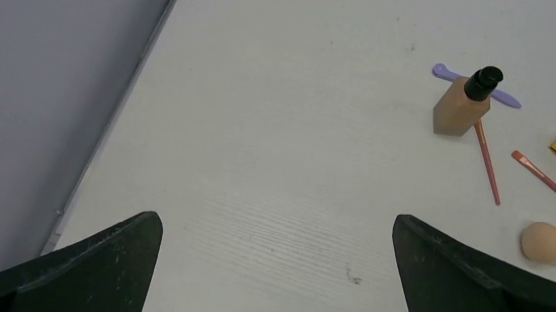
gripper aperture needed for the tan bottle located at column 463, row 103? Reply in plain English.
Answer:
Just about 4.1 cm.
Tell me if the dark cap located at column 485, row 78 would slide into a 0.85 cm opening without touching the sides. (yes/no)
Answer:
no
